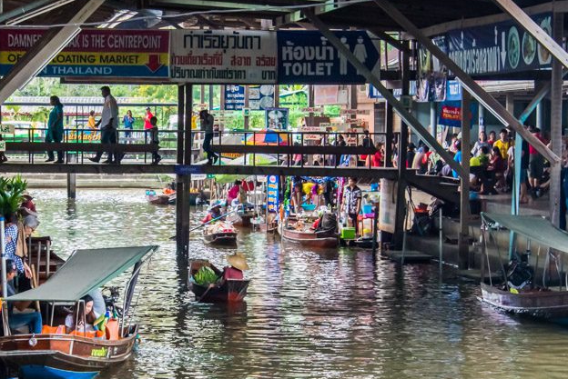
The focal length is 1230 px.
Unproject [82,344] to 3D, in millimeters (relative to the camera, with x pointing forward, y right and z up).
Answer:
(17340, -2857, -2205)

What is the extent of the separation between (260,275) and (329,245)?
6960mm

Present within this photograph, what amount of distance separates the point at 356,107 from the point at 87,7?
104 feet

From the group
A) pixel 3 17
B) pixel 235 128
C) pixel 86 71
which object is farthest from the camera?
pixel 235 128

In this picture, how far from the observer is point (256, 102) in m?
55.8

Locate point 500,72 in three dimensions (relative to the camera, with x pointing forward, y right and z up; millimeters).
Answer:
(25429, 4431, 2404)

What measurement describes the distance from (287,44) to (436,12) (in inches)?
170

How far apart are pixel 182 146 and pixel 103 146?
110 inches

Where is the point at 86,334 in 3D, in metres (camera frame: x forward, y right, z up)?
(18.12, -2.92, -2.14)

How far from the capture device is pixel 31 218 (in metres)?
21.5

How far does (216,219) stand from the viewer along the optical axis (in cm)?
4033

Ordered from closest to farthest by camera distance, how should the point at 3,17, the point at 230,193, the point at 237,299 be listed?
the point at 3,17 → the point at 237,299 → the point at 230,193

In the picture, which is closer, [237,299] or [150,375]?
[150,375]

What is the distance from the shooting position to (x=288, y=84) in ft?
101

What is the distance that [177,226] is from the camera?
105 ft

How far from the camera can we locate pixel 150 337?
2111 cm

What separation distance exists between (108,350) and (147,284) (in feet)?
32.4

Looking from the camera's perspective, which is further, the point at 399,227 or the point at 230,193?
the point at 230,193

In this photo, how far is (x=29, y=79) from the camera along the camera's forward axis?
21362mm

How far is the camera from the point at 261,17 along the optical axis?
31.2 m

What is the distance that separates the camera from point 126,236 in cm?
3817

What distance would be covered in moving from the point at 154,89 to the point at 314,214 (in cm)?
4009

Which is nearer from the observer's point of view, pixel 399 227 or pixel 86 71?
pixel 86 71
